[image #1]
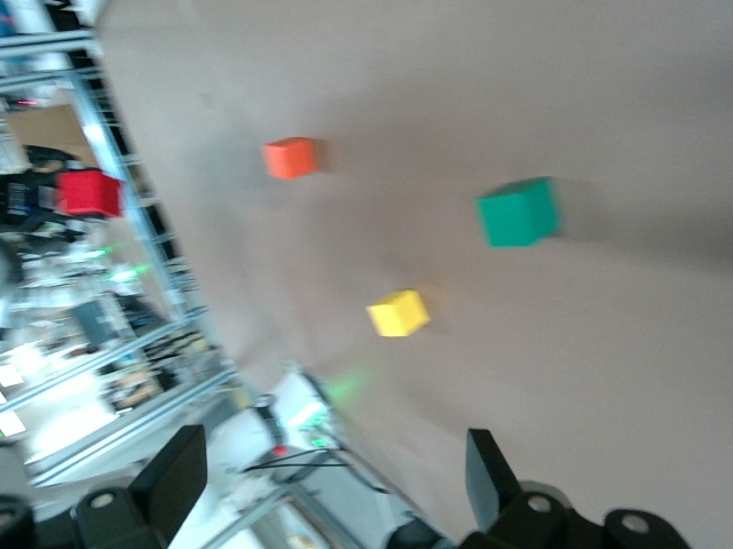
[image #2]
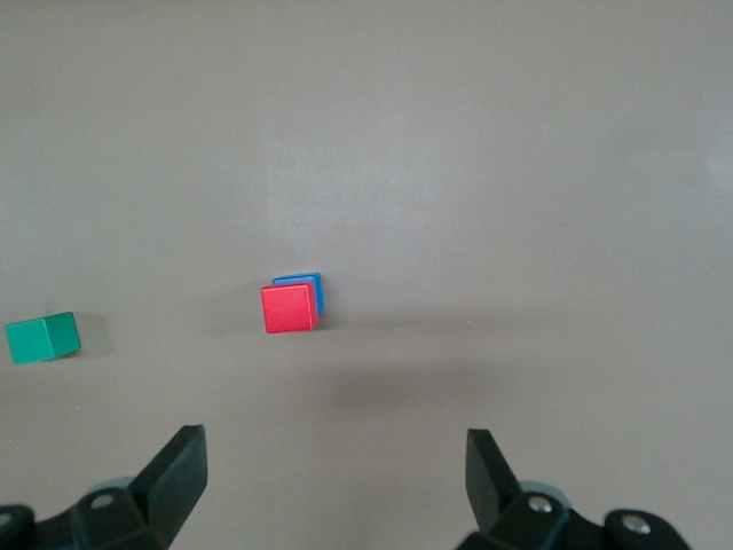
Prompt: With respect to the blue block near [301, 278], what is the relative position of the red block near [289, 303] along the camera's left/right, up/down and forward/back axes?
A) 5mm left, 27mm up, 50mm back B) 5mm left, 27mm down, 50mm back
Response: B) 5mm left, 27mm down, 50mm back

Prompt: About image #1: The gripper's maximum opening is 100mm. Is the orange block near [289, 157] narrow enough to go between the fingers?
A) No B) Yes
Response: B) Yes

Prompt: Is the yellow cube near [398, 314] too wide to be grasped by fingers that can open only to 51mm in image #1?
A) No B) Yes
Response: B) Yes

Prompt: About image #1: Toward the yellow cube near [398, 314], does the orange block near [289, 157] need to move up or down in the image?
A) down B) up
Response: A) down

